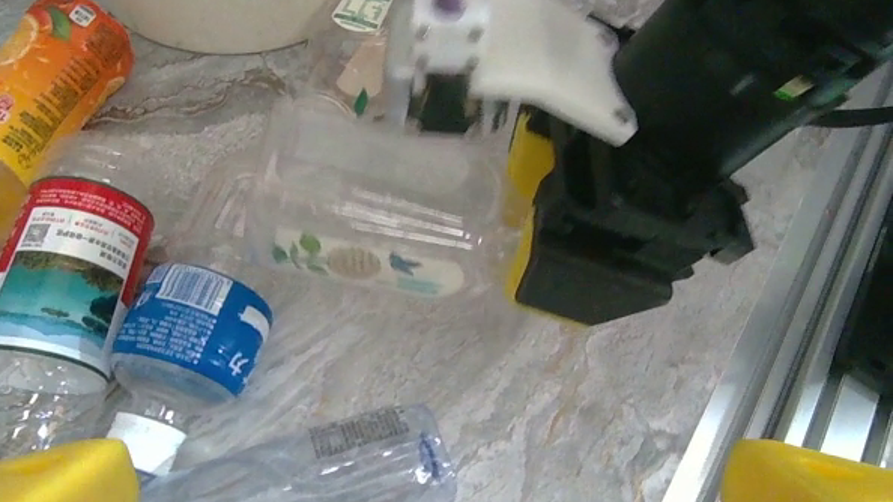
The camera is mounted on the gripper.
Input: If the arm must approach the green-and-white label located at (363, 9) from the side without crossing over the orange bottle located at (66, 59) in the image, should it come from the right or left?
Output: right
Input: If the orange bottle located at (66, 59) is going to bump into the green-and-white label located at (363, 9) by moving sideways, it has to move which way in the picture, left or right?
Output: right
